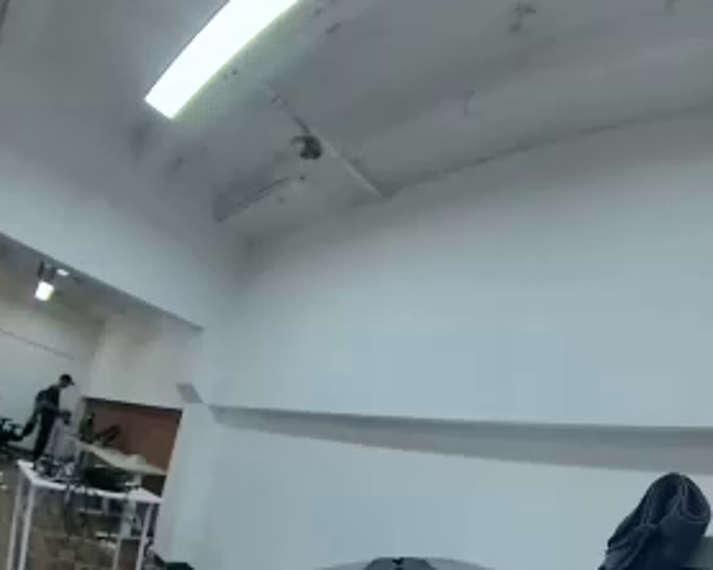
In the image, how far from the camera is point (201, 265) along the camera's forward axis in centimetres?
354.3

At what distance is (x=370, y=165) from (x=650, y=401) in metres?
2.183

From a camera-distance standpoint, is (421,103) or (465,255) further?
(421,103)

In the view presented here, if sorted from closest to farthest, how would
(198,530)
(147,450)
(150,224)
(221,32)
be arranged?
(221,32)
(198,530)
(150,224)
(147,450)

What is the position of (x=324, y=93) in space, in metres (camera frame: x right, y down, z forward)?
(-0.217, -1.243, 2.486)

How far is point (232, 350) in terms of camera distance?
3.300 meters

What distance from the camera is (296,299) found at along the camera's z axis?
2.988 metres

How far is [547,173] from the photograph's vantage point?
6.591 ft

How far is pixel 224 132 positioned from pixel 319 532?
295.2 centimetres

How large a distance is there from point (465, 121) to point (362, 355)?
148.9 cm

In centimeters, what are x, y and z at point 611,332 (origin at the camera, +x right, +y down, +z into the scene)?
(103.9, 15.8, 138.2)

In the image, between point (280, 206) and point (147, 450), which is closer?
point (280, 206)

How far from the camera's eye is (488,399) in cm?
158.9

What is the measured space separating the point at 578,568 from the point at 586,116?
2.230 m

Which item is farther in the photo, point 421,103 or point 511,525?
point 421,103

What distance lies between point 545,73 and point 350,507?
2555mm

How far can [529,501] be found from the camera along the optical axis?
1372 mm

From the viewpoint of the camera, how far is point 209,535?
2640mm

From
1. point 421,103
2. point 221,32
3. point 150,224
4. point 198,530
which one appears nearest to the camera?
point 221,32

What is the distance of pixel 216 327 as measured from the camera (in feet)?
11.577

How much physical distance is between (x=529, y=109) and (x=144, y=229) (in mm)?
3021

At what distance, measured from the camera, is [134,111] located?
300.3 cm

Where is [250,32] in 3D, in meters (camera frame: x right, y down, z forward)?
(-0.492, -1.168, 1.680)
